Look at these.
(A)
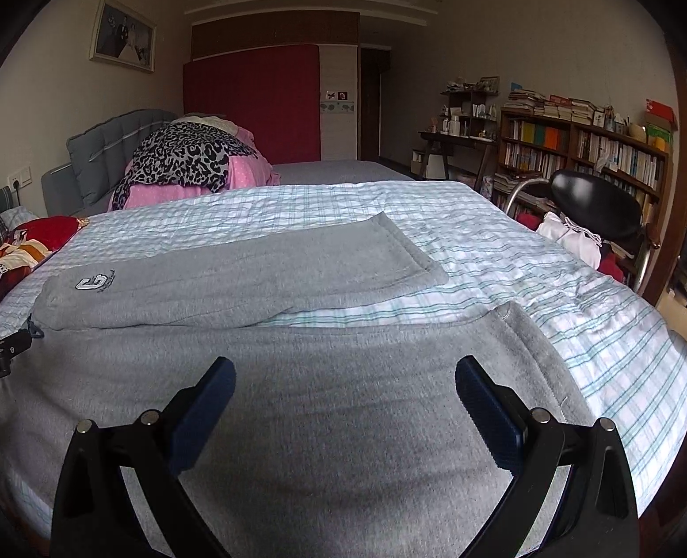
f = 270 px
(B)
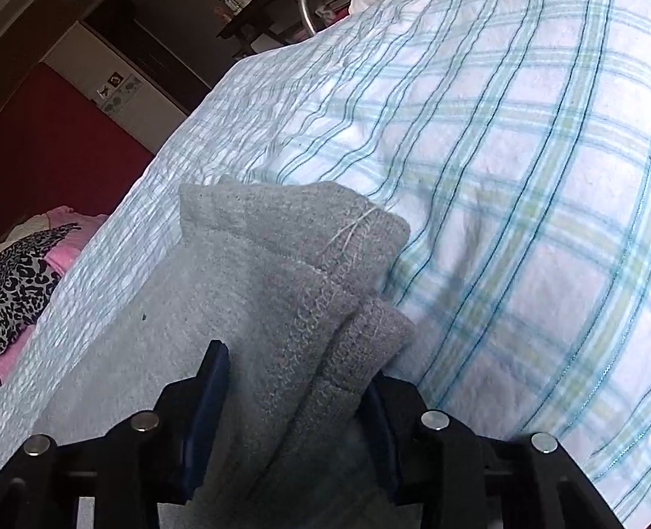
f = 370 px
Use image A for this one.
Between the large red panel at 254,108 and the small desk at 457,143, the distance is 99 inches.
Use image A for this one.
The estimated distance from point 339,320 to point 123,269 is 17 inches.
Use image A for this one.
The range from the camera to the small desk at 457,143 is 98 inches.
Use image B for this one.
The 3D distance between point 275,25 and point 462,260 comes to 148 inches.
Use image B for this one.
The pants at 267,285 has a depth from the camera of 5 inches.
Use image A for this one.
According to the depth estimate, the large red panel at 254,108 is 113 inches from the camera.
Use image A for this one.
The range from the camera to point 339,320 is 12 inches.
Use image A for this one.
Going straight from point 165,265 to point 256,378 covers 13 inches.
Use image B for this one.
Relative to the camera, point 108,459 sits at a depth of 2 inches.
